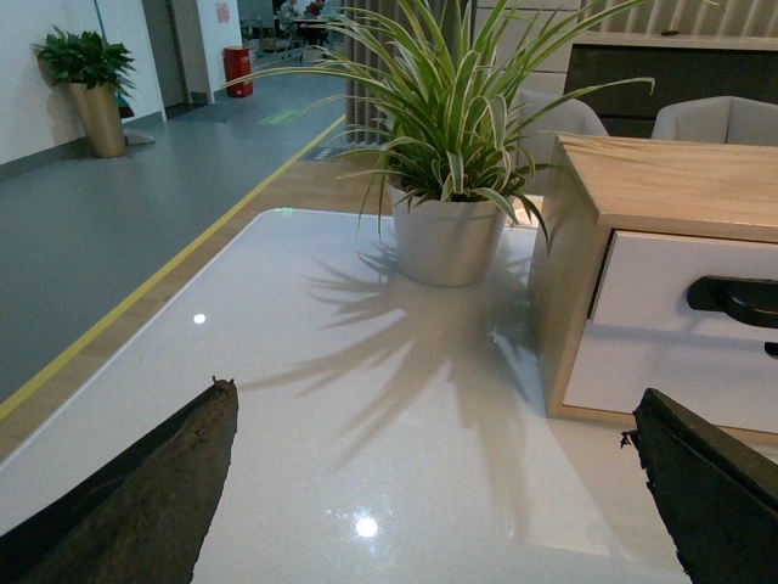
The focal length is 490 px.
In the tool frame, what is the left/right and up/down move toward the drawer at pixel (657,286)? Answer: 7.6 inches right, then 4.0 inches down.
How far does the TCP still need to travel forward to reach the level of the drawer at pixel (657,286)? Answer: 9.4 inches.
